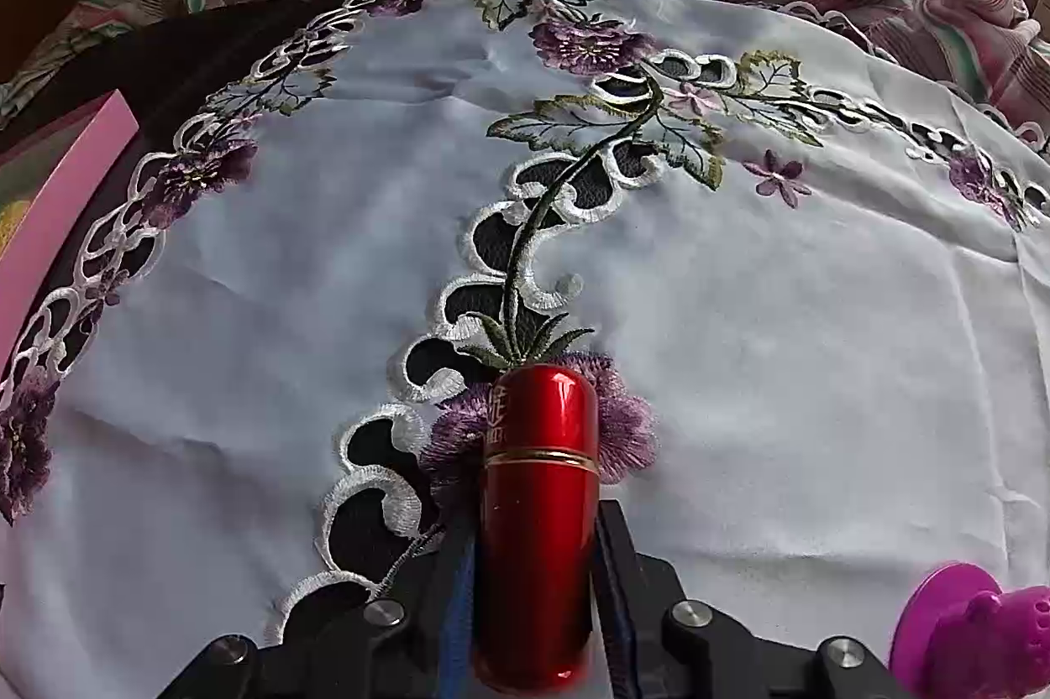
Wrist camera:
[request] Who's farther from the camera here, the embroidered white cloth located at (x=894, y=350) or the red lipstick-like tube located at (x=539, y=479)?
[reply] embroidered white cloth
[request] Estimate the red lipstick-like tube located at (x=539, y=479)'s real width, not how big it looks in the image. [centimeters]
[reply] 2.3
